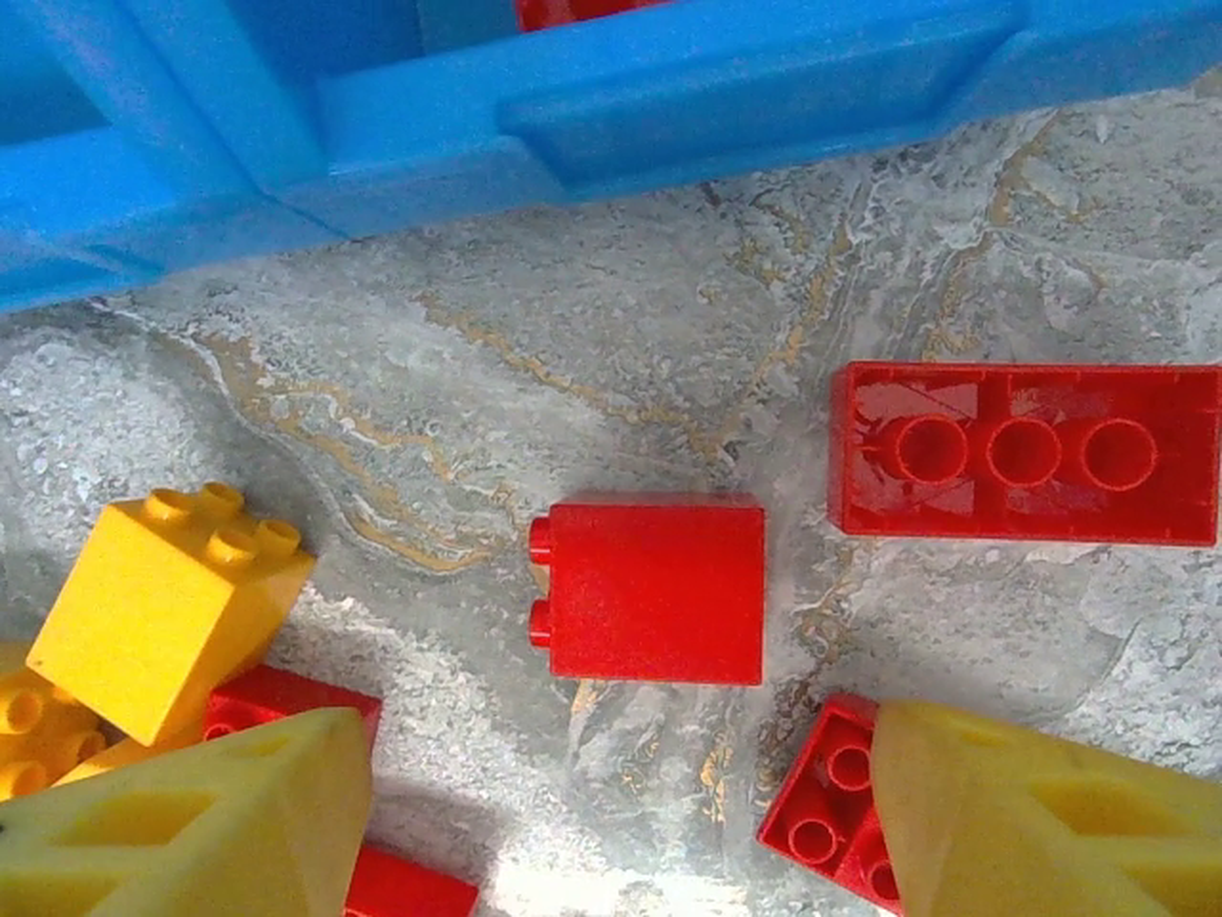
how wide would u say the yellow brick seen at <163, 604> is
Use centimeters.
approximately 4.2 centimeters
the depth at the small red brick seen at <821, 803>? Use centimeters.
approximately 14.2 centimeters
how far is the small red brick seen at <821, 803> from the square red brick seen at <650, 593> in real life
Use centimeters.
approximately 5.5 centimeters
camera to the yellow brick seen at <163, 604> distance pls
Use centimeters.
approximately 14.5 centimeters
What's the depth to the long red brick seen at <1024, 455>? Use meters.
approximately 0.133 meters
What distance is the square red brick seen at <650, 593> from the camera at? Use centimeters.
approximately 13.3 centimeters
